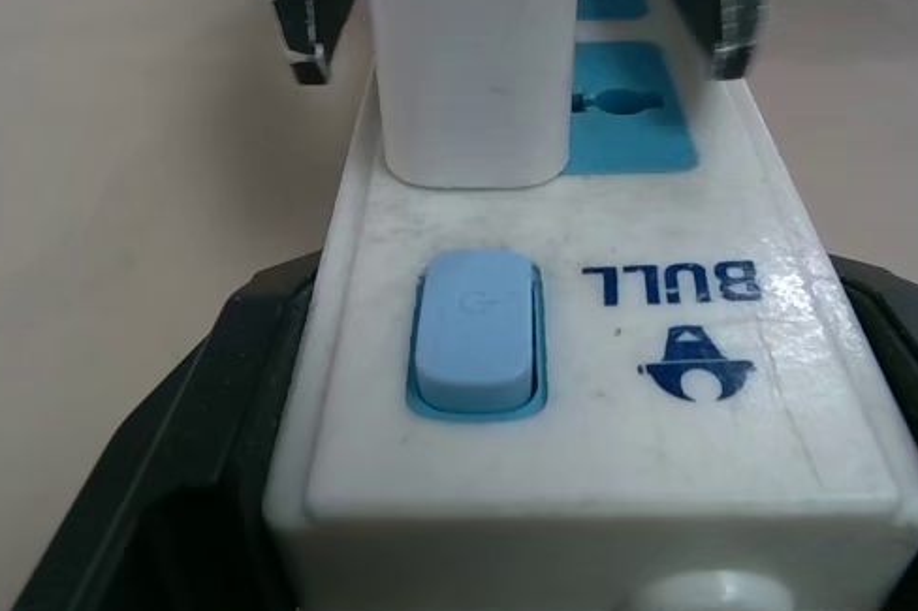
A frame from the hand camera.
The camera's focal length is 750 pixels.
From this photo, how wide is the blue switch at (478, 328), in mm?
About 11 mm
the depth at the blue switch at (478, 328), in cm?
About 6.7 cm
